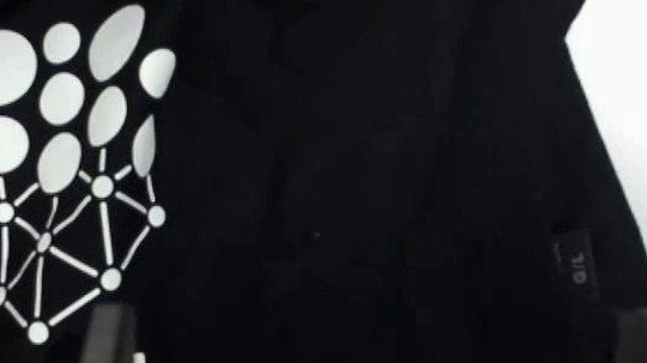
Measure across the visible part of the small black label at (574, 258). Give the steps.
Real size ≈ 2.2 cm
Endpoints: (570, 233), (582, 300)
Size in pixels = √((582 − 570)² + (300 − 233)²) = 68 px
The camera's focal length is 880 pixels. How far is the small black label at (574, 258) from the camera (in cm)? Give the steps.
Distance = focal length × real size ÷ size in pixels = 880 × 2.2 ÷ 68 = 28.5 cm
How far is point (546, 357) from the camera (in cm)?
28.4
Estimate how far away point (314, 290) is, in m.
0.291
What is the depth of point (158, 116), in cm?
29.7
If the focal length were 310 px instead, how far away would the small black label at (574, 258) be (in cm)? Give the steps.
Distance = focal length × real size ÷ size in pixels = 310 × 2.2 ÷ 68 = 10.0 cm
